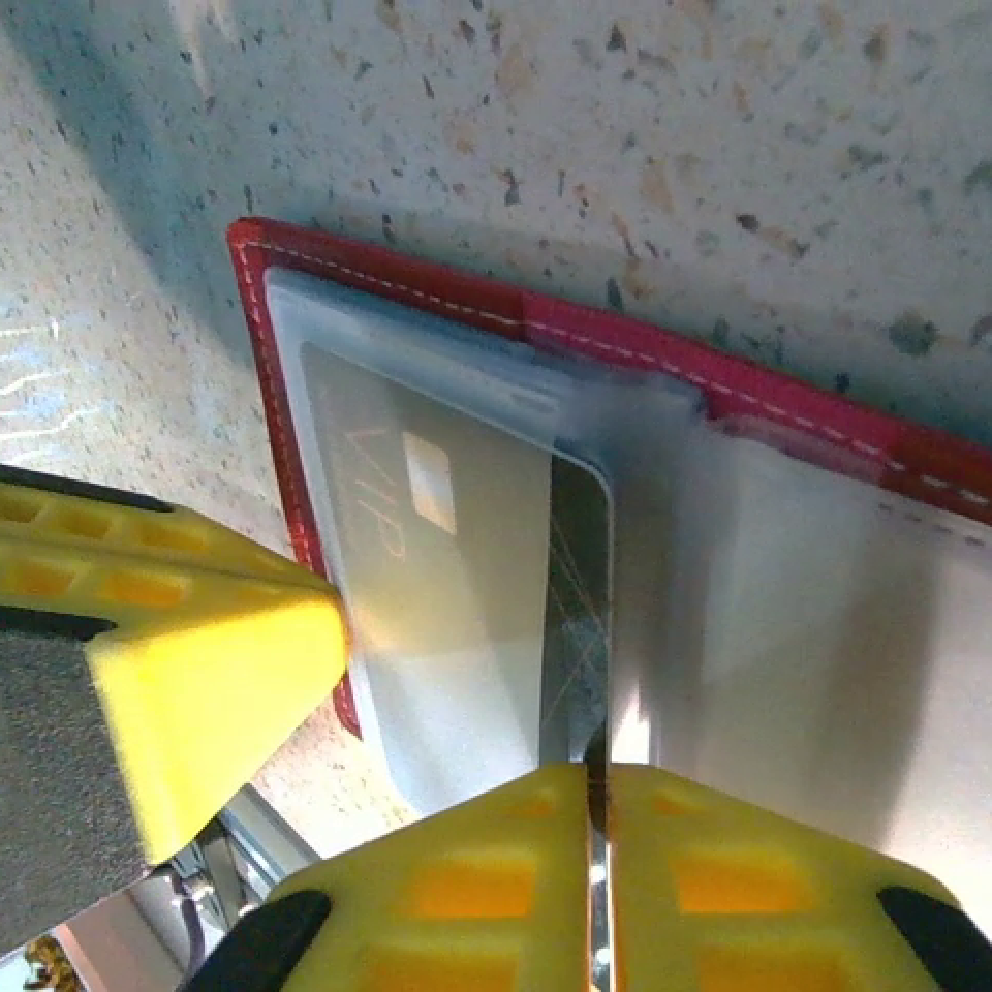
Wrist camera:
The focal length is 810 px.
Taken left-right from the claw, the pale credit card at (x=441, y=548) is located 2.0 cm to the left.
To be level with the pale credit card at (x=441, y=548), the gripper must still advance 2.2 cm.
